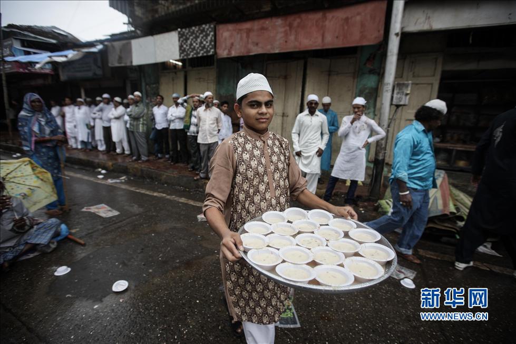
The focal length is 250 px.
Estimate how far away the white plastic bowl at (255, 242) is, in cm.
148.3
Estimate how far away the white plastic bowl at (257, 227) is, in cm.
159.5
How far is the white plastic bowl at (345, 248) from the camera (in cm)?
152.3
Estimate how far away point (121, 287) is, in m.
2.63
